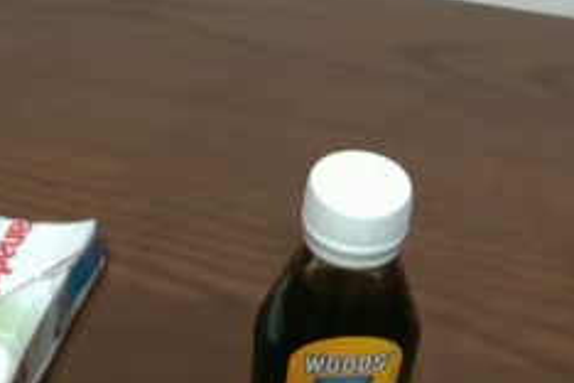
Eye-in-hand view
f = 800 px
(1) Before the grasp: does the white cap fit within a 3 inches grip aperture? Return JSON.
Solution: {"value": true}
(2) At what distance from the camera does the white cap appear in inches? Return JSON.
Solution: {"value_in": 8.7}
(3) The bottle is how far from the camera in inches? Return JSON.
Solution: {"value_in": 9.1}
